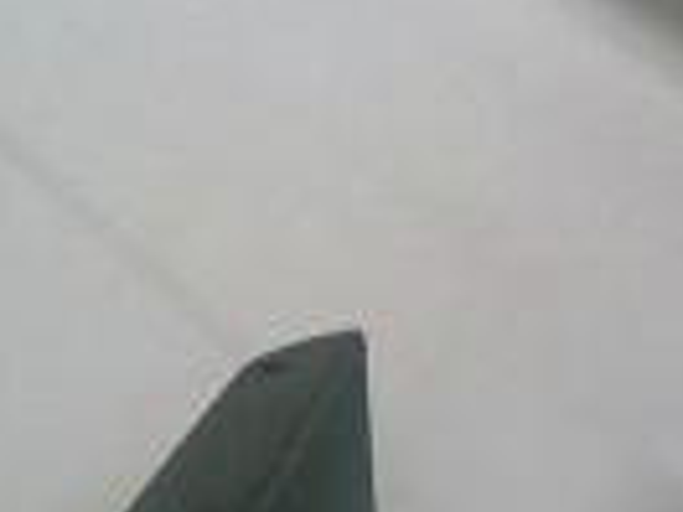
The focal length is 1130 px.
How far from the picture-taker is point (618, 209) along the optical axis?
159 millimetres

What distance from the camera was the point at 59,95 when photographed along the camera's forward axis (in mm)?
187

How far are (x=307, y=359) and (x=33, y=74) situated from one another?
11.2cm

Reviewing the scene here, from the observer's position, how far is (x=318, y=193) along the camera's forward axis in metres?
0.17

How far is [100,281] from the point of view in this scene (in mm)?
165

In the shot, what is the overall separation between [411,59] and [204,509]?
12.0 centimetres

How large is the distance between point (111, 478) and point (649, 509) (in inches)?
2.63

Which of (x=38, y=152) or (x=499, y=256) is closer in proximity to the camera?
(x=499, y=256)

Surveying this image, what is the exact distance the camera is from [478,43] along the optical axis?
0.596ft

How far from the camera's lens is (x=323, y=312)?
0.16 m

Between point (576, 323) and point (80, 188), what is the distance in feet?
0.25

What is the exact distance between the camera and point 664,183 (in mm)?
160

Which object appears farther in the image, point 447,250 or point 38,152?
point 38,152

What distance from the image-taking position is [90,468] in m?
0.15

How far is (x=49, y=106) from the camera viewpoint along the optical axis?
18.6cm

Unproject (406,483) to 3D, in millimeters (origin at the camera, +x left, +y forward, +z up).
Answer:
(-8, 139, -28)

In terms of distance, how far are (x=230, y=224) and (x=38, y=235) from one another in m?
0.03

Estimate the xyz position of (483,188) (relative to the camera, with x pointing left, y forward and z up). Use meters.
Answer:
(-0.021, 0.164, 0.010)

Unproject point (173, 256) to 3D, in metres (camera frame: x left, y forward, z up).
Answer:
(0.022, 0.165, 0.000)

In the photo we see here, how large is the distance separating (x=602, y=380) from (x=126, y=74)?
0.298ft
